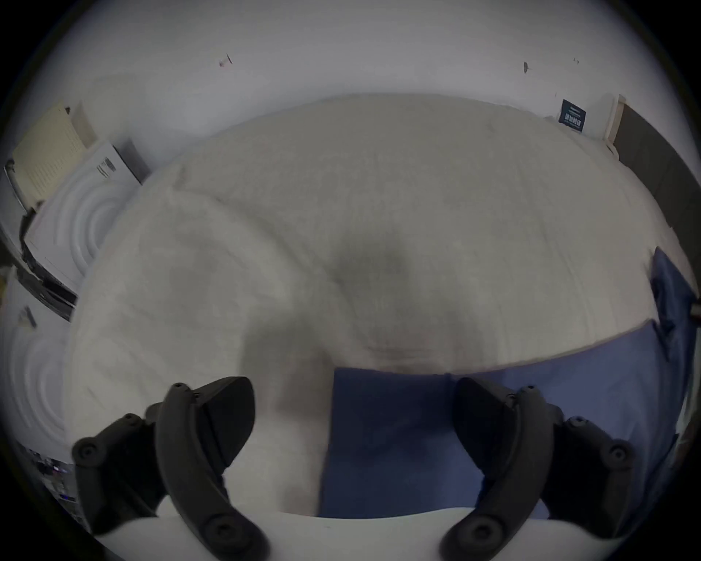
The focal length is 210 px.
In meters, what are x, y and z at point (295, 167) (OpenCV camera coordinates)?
(-0.066, -0.137, 0.221)

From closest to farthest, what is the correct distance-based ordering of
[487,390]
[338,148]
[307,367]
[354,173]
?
[487,390] < [307,367] < [354,173] < [338,148]

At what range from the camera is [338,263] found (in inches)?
5.58

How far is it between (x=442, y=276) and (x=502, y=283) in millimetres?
45

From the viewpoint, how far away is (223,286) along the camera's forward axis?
0.147m

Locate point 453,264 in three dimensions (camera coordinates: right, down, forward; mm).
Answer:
(69, -11, 130)

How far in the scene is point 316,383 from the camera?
10.5 cm

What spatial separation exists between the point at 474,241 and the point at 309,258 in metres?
0.124

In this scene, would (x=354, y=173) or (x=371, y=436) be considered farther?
(x=354, y=173)

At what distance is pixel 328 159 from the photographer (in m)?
0.220

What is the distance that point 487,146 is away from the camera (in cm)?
21.2

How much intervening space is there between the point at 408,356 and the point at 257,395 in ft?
0.301

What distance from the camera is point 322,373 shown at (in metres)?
0.107

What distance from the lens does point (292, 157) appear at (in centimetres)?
23.8

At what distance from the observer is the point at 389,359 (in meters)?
0.107

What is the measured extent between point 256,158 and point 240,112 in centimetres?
53.3

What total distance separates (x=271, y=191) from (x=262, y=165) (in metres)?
0.082

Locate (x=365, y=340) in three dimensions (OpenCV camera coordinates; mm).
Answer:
(8, 33, 114)

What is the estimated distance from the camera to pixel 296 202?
184 mm

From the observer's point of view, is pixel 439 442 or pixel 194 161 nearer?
pixel 439 442

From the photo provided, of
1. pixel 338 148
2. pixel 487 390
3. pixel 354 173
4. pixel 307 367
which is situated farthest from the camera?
pixel 338 148

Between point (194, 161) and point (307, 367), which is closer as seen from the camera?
point (307, 367)

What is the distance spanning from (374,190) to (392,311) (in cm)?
11.5
